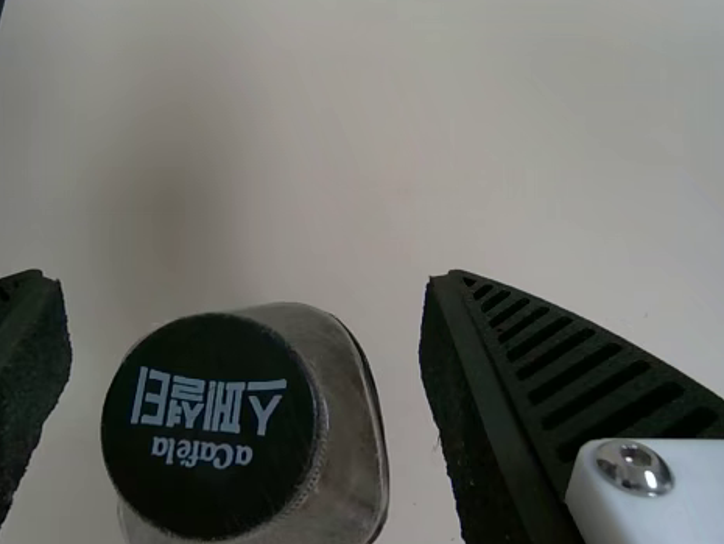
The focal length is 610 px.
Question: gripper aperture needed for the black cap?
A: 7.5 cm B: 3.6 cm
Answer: B

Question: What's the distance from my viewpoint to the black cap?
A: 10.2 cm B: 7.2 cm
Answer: A

